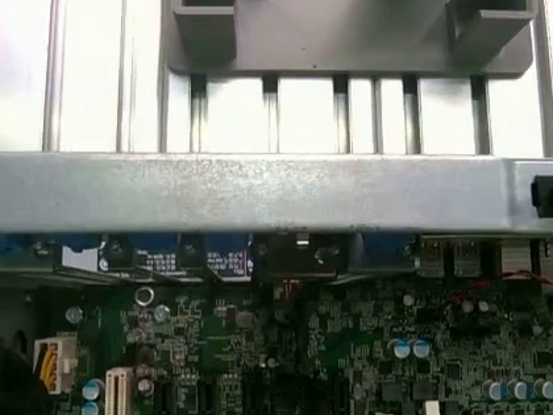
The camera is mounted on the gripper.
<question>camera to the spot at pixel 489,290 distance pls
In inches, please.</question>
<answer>9.9</answer>
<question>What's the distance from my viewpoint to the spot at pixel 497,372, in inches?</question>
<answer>9.8</answer>
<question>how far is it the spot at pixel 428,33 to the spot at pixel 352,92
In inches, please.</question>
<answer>2.2</answer>
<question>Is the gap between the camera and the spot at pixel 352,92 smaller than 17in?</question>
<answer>yes</answer>
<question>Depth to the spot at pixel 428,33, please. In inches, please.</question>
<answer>11.8</answer>
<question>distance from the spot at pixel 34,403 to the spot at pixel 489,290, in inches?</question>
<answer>8.2</answer>
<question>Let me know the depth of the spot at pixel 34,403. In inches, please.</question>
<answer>7.5</answer>
